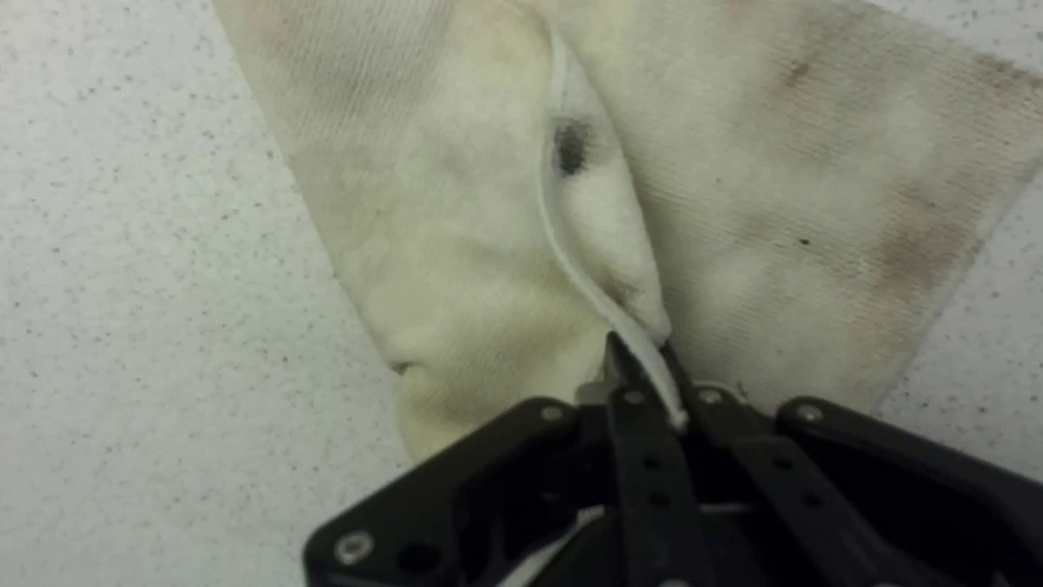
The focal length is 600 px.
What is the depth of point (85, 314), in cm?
22.7
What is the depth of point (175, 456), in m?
0.24
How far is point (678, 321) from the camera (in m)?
0.20
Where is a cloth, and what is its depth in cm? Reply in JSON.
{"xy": [791, 157], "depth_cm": 18.0}
